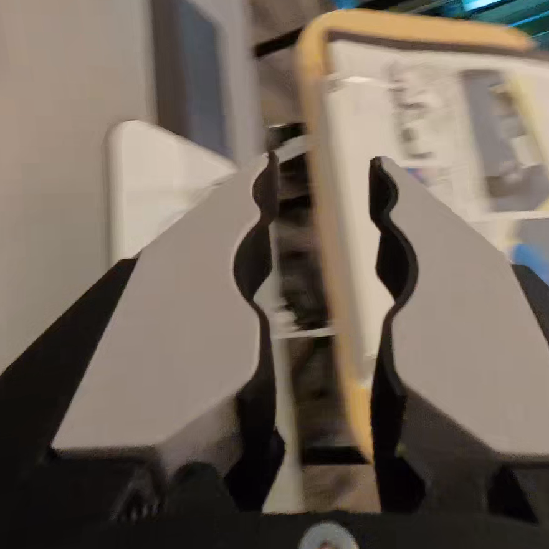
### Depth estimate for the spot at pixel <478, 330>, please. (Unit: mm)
78 millimeters

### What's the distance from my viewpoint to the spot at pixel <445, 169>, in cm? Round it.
36 centimeters

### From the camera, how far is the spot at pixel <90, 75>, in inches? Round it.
15 inches

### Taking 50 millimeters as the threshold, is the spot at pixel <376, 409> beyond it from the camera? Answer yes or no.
Yes

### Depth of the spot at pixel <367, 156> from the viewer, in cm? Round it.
35 centimeters

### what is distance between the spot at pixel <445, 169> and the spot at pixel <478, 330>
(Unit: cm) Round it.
32 centimeters

